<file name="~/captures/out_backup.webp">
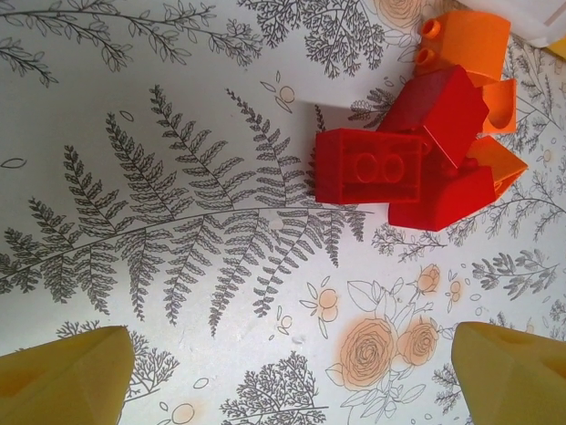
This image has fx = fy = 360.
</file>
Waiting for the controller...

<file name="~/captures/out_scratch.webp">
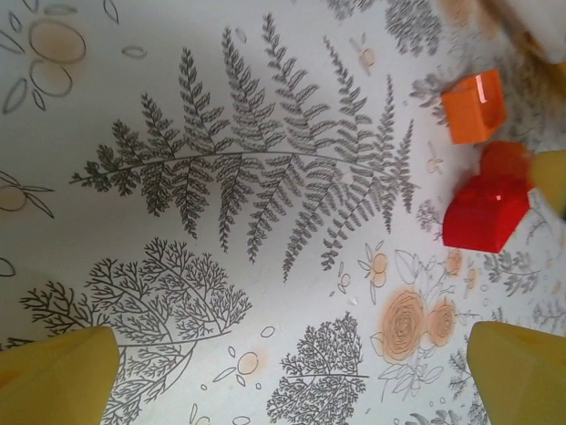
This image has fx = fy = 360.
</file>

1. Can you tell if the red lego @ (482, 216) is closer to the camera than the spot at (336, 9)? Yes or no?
no
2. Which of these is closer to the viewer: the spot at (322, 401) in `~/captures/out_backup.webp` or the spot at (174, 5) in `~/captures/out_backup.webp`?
the spot at (174, 5) in `~/captures/out_backup.webp`
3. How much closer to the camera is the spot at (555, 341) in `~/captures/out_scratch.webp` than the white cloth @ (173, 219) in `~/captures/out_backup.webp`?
6.4 centimeters
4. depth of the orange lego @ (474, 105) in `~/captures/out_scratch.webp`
19.0 centimeters
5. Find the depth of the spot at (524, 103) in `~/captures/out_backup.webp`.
24.2 centimeters
